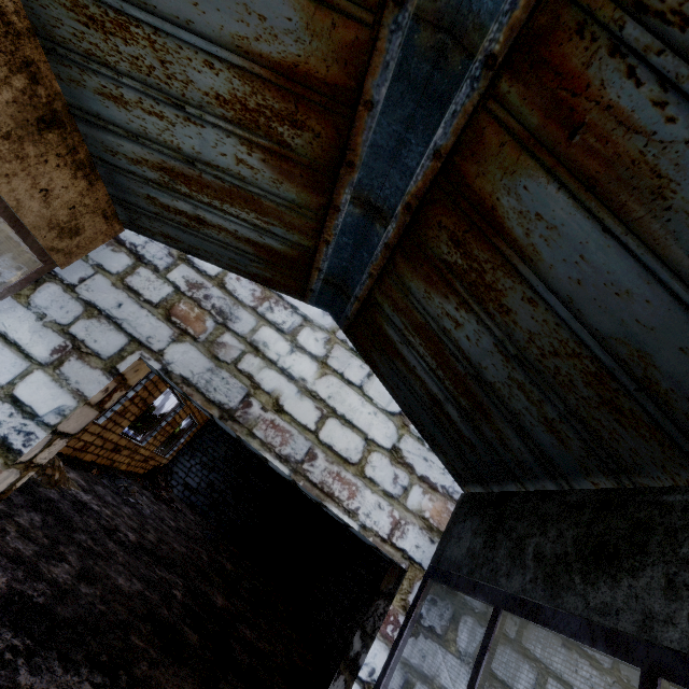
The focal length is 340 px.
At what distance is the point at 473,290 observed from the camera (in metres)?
1.66

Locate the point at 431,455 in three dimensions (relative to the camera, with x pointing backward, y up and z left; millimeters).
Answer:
(-2729, -883, -686)

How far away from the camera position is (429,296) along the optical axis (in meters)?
1.92

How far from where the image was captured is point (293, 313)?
2.93 meters

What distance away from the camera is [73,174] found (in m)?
2.21

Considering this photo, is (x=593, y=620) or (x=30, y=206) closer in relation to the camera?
(x=593, y=620)

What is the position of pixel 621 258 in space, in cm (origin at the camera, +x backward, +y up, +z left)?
(-113, 28, -91)

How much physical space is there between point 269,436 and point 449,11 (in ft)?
7.86

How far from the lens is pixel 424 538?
2.47 metres

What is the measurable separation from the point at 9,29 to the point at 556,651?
4.72m

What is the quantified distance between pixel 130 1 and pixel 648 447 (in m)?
2.77

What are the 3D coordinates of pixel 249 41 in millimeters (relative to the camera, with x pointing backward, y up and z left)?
(-1416, 1246, 392)

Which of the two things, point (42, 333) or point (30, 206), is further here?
point (42, 333)

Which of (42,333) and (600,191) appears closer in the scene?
(600,191)

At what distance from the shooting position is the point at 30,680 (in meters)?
2.70

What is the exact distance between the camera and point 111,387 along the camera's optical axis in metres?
2.42

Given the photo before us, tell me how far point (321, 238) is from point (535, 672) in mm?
3224

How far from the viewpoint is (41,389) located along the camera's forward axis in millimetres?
2248

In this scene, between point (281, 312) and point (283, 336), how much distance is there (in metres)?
0.22

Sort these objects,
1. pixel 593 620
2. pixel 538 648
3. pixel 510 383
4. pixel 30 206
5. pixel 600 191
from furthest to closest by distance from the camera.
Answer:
pixel 538 648
pixel 30 206
pixel 510 383
pixel 593 620
pixel 600 191

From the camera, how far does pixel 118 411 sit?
33.0 feet

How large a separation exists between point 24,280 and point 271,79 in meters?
2.26

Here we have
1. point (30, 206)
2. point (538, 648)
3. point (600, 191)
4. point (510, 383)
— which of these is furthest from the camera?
point (538, 648)
